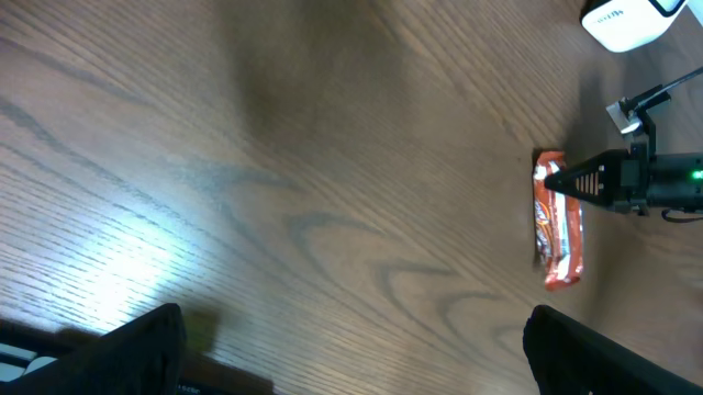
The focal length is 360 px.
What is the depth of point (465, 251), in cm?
43.4
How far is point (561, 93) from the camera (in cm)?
46.3
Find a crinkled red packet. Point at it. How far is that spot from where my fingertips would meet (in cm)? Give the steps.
Where the fingertips would meet: pixel (349, 324), depth ≈ 9.5 cm
Crinkled red packet: pixel (557, 207), depth ≈ 45.9 cm
Ahead = object depth − fingertip depth = 45.9 − 9.5 = 36.4 cm
Right of the fingertips ≈ 26.5 cm
Down from the fingertips ≈ -2.1 cm
Straight-line distance = √(ahead² + right² + down²) = √(36.4² + 26.5² + (-2.1)²) = 45.1 cm
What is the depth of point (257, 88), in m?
0.325
